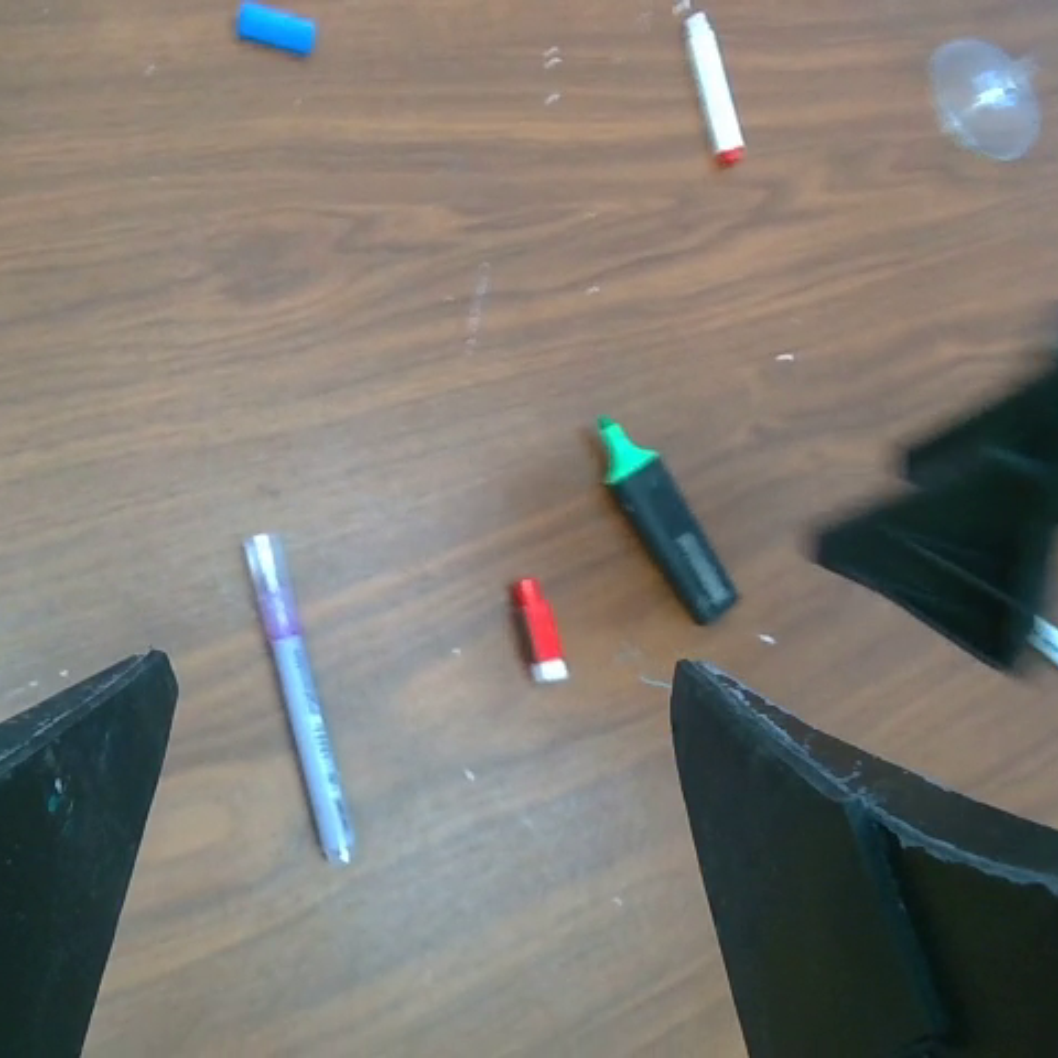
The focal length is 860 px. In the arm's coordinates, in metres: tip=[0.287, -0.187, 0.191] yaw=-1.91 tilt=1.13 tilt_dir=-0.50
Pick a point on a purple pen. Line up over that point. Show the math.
Purple pen: pixel (298, 695)
Spot straight below the gripper: (287, 722)
Gap right in the image ≈ 0.003 m
Gap up in the image ≈ 0.010 m
Image right, in the arm's axes = (cos(yaw), sin(yaw)) = (cos(-1.91), sin(-1.91)) = (-0.333, -0.943)
Image up, in the arm's axes = (-sin(yaw), cos(yaw)) = (0.943, -0.333)
Move = gap right × image right + gap up × image up = 0.003 × (-0.333, -0.943) + 0.010 × (0.943, -0.333) = (0.008, -0.006) m
Goal = tip + move = (0.287, -0.187) + (0.008, -0.006) = (0.295, -0.193) m
Distance to move = √(0.008² + (-0.006)²) = 0.010 m
Lined up before moving (within 0.02 m)? 0.010 < 0.02, so yes
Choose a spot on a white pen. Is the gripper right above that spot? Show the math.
White pen: pixel (713, 56)
Spot straight below the gripper: (287, 722)
Gap right in the image ≈ 0.196 m
Gap up in the image ≈ 0.335 m
Image right, in the arm's axes = (cos(yaw), sin(yaw)) = (cos(-1.91), sin(-1.91)) = (-0.333, -0.943)
Image up, in the arm's axes = (-sin(yaw), cos(yaw)) = (0.943, -0.333)
Move = gap right × image right + gap up × image up = 0.196 × (-0.333, -0.943) + 0.335 × (0.943, -0.333) = (0.251, -0.296) m
Goal = tip + move = (0.287, -0.187) + (0.251, -0.296) = (0.538, -0.483) m
Distance to move = √(0.251² + (-0.296)²) = 0.388 m
Lined up (within 0.02 m)? 0.388 ≥ 0.02, so no
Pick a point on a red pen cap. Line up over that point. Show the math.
Red pen cap: pixel (536, 629)
Spot straight below the gripper: (287, 722)
Gap right in the image ≈ 0.092 m
Gap up in the image ≈ 0.037 m
Image right, in the arm's axes = (cos(yaw), sin(yaw)) = (cos(-1.91), sin(-1.91)) = (-0.333, -0.943)
Image up, in the arm's axes = (-sin(yaw), cos(yaw)) = (0.943, -0.333)
Move = gap right × image right + gap up × image up = 0.092 × (-0.333, -0.943) + 0.037 × (0.943, -0.333) = (0.004, -0.099) m
Goal = tip + move = (0.287, -0.187) + (0.004, -0.099) = (0.291, -0.286) m
Distance to move = √(0.004² + (-0.099)²) = 0.099 m
Lined up before moving (within 0.02 m)? 0.099 ≥ 0.02, so no
